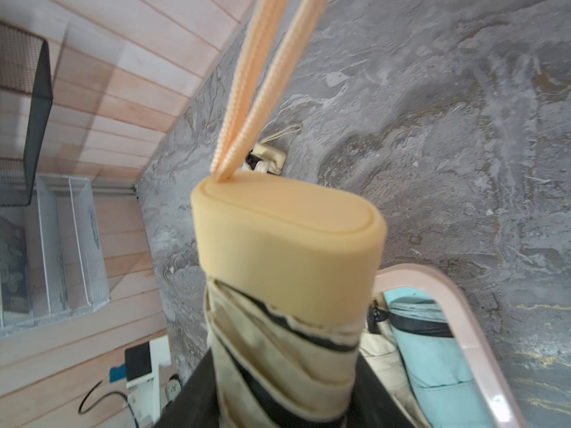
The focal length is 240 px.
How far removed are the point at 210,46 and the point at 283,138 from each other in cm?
27.0

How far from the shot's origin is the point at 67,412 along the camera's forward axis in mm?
561

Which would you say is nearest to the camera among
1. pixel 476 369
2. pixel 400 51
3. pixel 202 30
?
pixel 476 369

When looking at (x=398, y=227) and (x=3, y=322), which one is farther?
(x=3, y=322)

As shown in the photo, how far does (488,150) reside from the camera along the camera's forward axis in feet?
0.815

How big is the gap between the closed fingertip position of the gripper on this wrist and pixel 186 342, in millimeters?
660

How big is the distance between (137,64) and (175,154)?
0.206 m

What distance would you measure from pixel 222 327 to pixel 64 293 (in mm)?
774

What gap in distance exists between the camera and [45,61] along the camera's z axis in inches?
13.73

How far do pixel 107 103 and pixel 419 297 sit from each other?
67.8 centimetres

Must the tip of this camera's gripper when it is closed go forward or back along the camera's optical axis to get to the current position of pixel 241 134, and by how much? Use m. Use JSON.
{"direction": "back", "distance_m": 0.020}

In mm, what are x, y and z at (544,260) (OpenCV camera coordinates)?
(246, 41, 228)

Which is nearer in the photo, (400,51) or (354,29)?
(400,51)

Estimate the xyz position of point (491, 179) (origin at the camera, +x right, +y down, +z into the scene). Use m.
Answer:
(0.214, -0.034, 0.248)

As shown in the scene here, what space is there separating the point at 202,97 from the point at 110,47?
0.178 metres

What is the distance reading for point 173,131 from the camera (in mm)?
637

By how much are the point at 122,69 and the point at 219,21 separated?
0.215 meters

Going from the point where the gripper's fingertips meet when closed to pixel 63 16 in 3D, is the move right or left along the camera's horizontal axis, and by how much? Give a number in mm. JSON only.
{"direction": "left", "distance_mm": 357}

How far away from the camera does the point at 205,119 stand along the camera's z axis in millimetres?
550

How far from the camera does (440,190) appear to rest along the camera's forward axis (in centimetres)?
27.6

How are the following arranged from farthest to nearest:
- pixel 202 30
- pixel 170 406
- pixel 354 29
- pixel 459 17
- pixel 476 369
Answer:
1. pixel 202 30
2. pixel 354 29
3. pixel 459 17
4. pixel 476 369
5. pixel 170 406

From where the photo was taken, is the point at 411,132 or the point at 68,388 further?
the point at 68,388

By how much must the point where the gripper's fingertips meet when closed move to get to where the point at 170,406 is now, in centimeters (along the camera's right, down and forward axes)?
(-3.0, -0.4, -3.5)

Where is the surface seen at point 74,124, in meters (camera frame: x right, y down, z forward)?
(-0.487, -0.194, 0.549)

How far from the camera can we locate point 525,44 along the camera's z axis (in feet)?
0.750

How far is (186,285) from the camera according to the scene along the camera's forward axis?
62.5 cm

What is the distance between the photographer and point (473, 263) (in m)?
0.261
